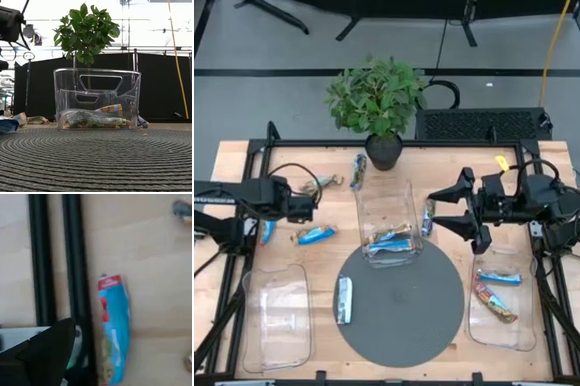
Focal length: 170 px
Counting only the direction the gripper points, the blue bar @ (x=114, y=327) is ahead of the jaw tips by 0.09 metres.
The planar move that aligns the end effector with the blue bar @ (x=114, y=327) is 0.01 metres left and 0.06 metres down.
